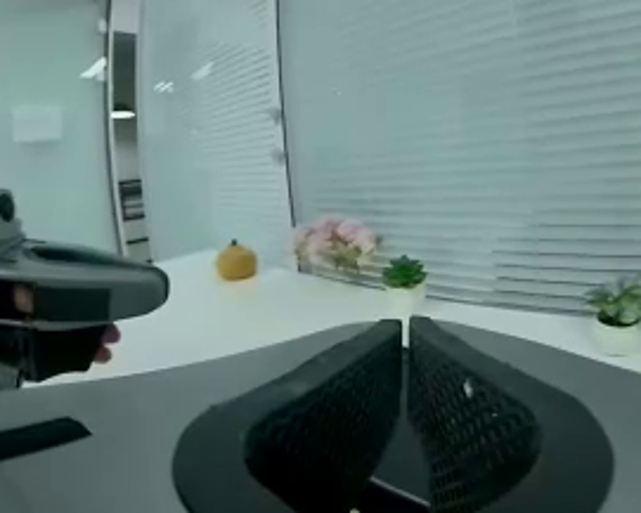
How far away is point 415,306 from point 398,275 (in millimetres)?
56

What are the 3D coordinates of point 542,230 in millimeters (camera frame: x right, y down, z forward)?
(309, -22, 446)

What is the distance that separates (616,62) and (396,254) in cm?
47.7

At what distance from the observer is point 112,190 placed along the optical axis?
2.272 metres

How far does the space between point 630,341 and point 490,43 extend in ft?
1.433

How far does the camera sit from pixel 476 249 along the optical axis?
0.535m

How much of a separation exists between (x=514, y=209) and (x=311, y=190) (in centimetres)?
44.4

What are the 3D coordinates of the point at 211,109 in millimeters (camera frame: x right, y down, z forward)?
(-346, -425, 1032)

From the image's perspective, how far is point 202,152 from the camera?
1.122 meters

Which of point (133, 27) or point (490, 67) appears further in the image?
point (133, 27)

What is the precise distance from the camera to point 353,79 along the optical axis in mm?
618

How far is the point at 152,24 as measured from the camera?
4.388 ft

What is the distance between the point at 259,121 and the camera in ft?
2.813

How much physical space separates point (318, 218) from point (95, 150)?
2116 millimetres

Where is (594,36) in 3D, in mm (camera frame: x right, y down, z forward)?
(343, -262, 305)

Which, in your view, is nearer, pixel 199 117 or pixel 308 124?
pixel 308 124

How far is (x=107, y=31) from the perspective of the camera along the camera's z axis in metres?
2.024

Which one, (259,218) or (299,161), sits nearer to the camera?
(299,161)

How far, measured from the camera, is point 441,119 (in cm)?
51.2

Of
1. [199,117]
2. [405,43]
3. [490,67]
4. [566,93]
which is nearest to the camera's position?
[566,93]

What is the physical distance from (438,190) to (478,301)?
19.4cm

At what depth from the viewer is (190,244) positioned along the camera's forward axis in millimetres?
1327

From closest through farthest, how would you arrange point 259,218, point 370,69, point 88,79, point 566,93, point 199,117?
1. point 566,93
2. point 370,69
3. point 259,218
4. point 199,117
5. point 88,79
